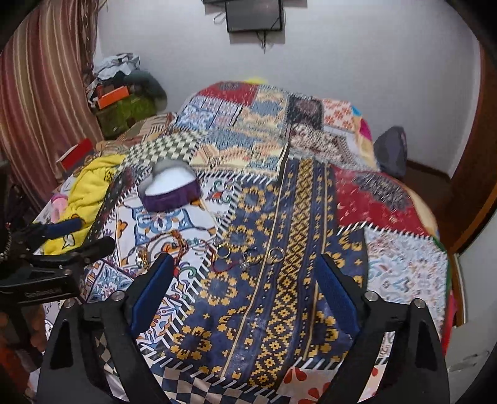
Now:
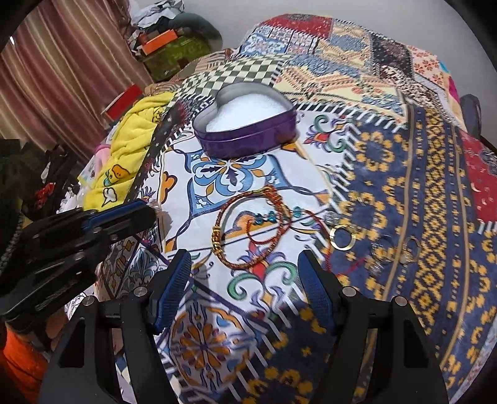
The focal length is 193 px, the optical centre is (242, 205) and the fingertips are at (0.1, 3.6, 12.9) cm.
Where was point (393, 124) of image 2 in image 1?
[266, 179]
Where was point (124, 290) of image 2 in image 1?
[94, 293]
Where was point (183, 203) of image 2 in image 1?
[131, 238]
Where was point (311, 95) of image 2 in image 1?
[213, 166]
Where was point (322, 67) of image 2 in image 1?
[226, 142]
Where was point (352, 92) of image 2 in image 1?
[242, 160]
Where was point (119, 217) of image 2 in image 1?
[90, 244]
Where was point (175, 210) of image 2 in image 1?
[126, 242]
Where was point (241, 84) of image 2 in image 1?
[169, 161]
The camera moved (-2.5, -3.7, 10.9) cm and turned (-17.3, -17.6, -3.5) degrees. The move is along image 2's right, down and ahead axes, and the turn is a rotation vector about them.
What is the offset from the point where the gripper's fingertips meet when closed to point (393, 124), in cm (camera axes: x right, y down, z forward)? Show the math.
In image 1: (266, 179)
Lens distortion: too large to triangulate
Depth by eye ≈ 13.6 cm
Right of the camera ≈ 15.2 cm
Down from the camera ≈ -8.1 cm
Offset = (right, down, depth) - fingertips = (15.2, -8.1, 13.6) - (0.1, 3.6, 12.9) = (15.1, -11.7, 0.7) cm
Would the fingertips close on that exact spot? no
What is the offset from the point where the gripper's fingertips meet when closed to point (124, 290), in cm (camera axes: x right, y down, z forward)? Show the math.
In image 1: (94, 293)
Lens distortion: too large to triangulate
Depth by eye ≈ 13.8 cm
Right of the camera ≈ -10.7 cm
Down from the camera ≈ 7.7 cm
Offset = (right, down, depth) - fingertips = (-10.7, 7.7, 13.8) - (0.1, 3.6, 12.9) = (-10.8, 4.1, 0.9) cm
Would the fingertips close on that exact spot? no
